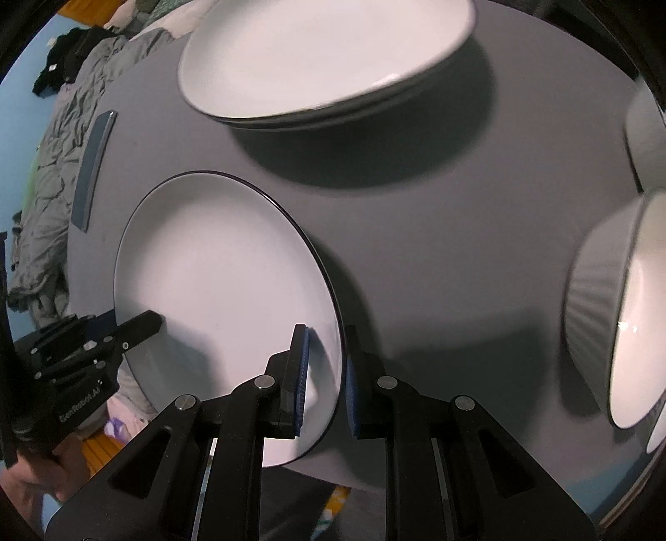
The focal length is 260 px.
<question>Find the distance between the point at (396, 237) and the camera. [inches] Answer in a sentence.</question>
<answer>It's 4.5 inches away.</answer>
<question>Find the distance between the point at (205, 259) and the camera. [inches] Answer in a sentence.</question>
<answer>It's 5.5 inches away.</answer>
<question>Find the distance between the point at (175, 285) and the camera. [inches] Answer in a sentence.</question>
<answer>It's 5.9 inches away.</answer>
<question>Find the distance between the point at (217, 310) and the camera. [inches] Answer in a sentence.</question>
<answer>It's 5.6 inches away.</answer>
<question>Find the distance between the point at (370, 300) and the camera. [inches] Answer in a sentence.</question>
<answer>It's 4.7 inches away.</answer>
